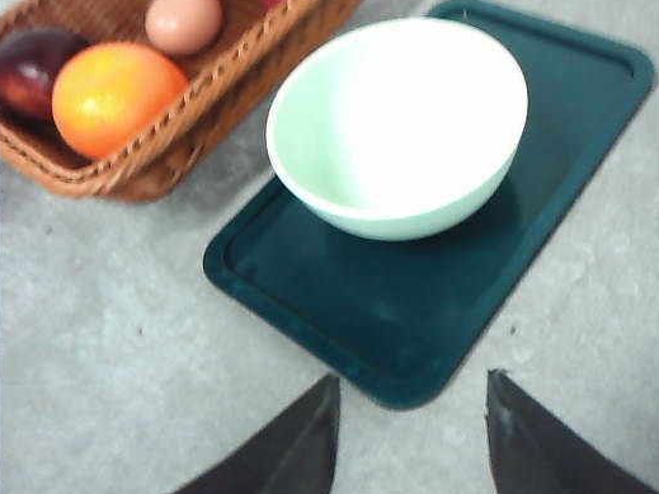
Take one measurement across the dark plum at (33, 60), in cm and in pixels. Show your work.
Real size ≈ 5.9 cm
Opposite edges: (9, 108), (51, 26)
Size in pixels = √((51 - 9)² + (108 - 26)²) = 92 px
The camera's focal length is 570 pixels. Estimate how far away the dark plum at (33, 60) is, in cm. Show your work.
Depth = focal length × real size / size in pixels = 570 × 5.9 / 92 = 36.6 cm
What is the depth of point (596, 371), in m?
0.273
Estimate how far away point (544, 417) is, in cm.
10.2
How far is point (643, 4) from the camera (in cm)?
39.6
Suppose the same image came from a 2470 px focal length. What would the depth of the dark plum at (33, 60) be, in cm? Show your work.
Depth = focal length × real size / size in pixels = 2470 × 5.9 / 92 = 158.4 cm
